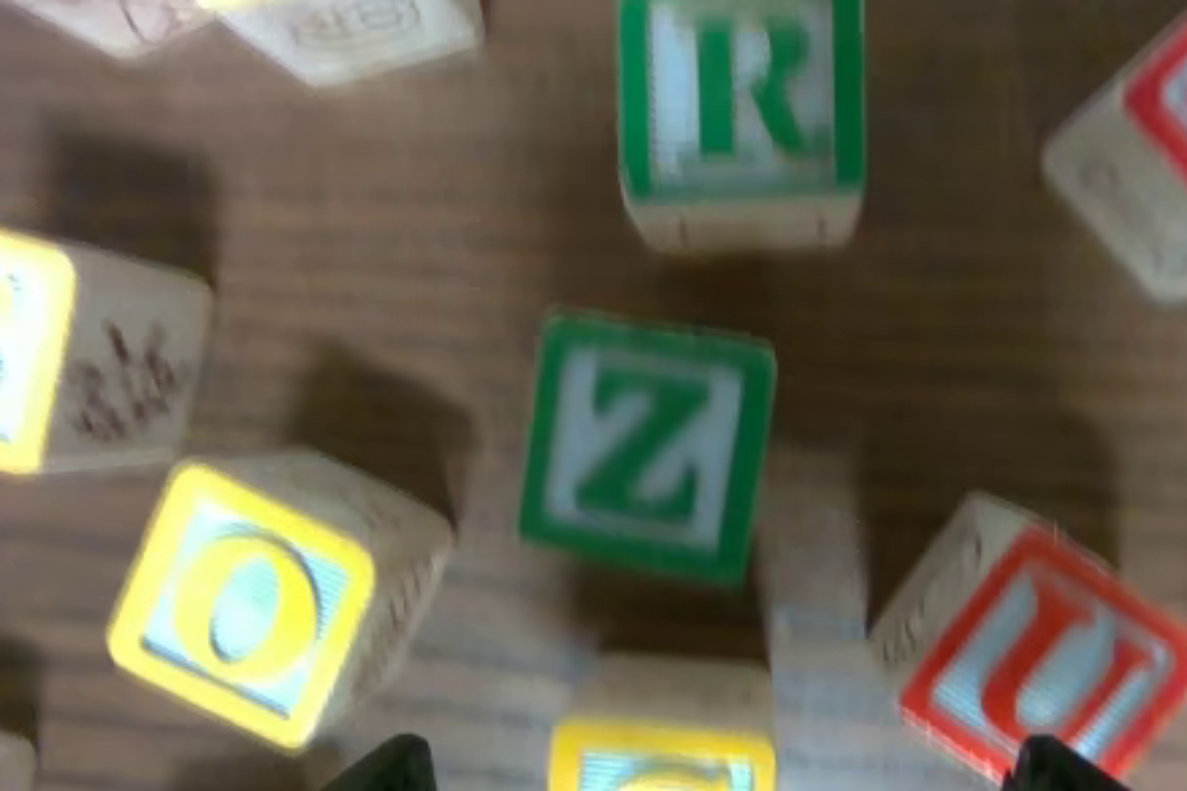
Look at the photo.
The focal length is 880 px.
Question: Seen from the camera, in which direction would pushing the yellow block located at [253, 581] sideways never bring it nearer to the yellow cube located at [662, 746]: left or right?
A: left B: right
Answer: A

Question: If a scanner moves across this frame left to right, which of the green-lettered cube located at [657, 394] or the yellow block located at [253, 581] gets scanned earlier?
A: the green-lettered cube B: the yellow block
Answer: B

